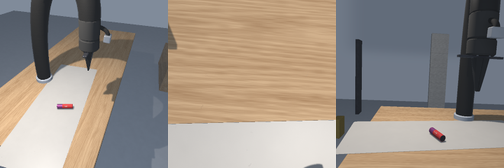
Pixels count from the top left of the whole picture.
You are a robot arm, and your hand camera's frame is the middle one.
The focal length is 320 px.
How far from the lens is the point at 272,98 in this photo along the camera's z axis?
0.993 ft

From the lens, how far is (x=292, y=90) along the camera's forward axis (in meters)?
0.303

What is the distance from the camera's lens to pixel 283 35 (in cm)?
29.7

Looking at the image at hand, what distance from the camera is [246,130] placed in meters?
0.304
